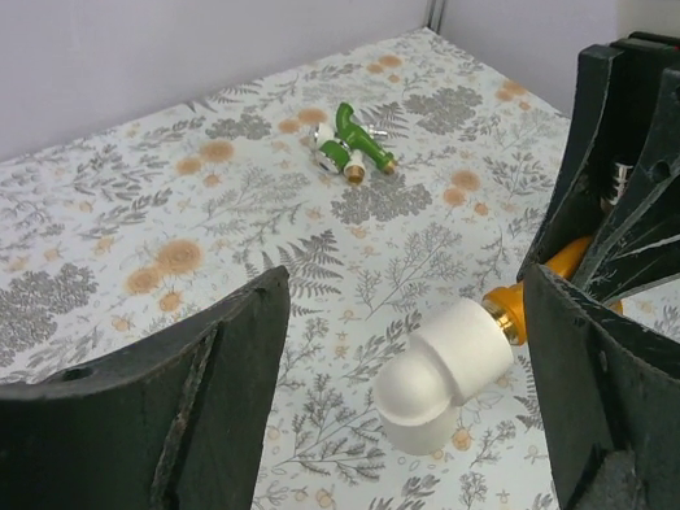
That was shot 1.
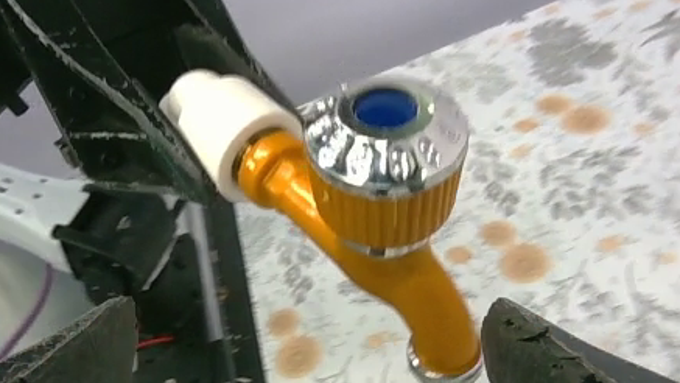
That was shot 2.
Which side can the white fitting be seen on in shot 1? right
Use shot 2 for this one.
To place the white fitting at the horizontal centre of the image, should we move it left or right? right
